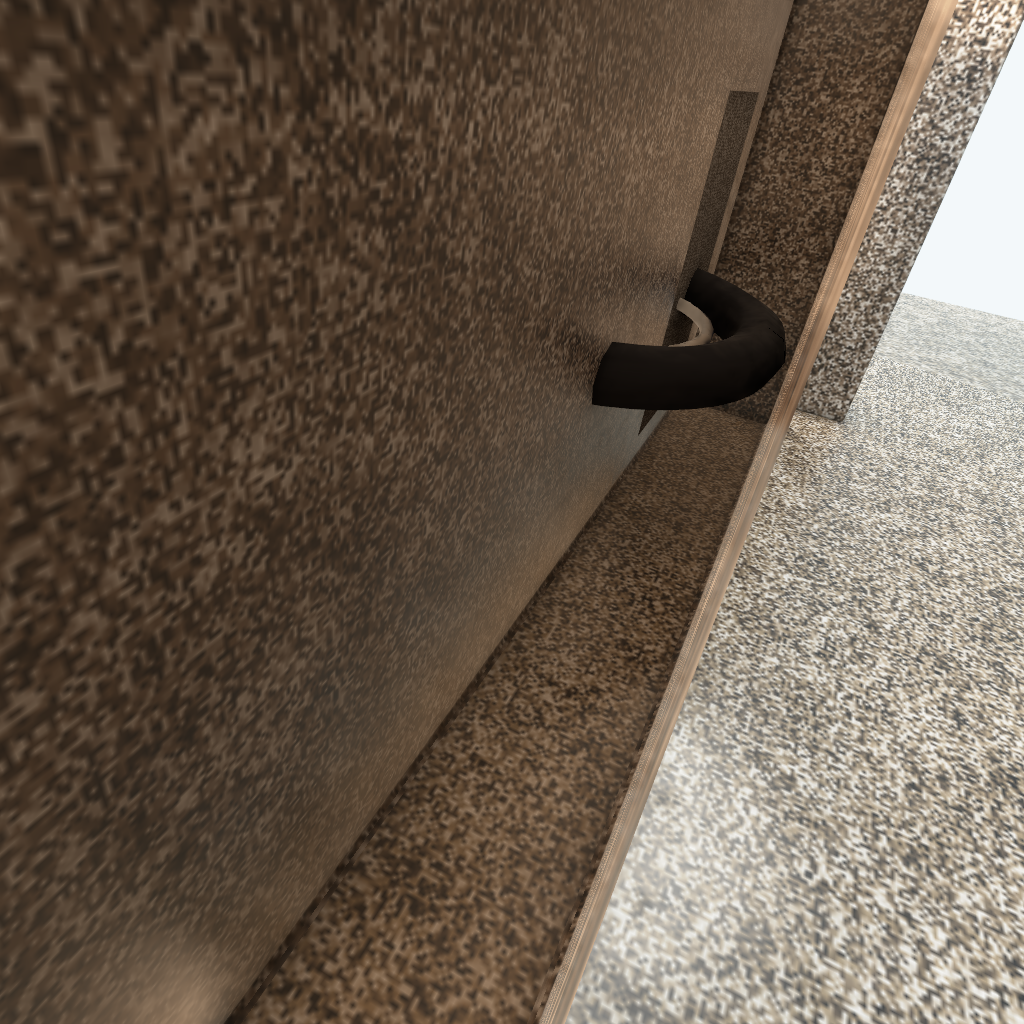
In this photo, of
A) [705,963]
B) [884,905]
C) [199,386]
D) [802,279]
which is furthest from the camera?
[802,279]

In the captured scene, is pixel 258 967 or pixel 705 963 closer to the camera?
pixel 258 967

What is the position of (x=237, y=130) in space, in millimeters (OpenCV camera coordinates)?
(-114, -159, 289)

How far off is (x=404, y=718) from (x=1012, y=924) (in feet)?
2.321

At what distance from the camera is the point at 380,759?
2.352ft

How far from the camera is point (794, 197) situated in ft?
5.031

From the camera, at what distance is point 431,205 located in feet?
1.452

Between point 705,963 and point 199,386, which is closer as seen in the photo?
point 199,386

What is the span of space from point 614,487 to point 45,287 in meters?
1.237

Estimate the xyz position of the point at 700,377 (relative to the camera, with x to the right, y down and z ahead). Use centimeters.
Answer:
(27.4, -19.6, 100.9)

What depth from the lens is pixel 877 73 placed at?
4.512 feet

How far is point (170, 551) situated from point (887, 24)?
5.392ft

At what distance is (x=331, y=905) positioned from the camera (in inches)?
27.04

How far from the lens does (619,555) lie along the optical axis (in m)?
1.233

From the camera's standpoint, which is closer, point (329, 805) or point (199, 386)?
point (199, 386)

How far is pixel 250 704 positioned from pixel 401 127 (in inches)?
14.30

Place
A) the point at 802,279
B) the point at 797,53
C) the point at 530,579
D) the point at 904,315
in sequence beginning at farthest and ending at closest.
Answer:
the point at 904,315 → the point at 802,279 → the point at 797,53 → the point at 530,579

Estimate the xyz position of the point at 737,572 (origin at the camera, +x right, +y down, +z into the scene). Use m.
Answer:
(0.403, 0.108, 1.239)

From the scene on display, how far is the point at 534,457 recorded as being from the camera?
2.766ft

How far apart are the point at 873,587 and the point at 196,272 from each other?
1.267 metres

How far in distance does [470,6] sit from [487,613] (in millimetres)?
648

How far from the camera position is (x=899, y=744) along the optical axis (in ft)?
3.144

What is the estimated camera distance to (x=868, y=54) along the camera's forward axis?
4.488ft
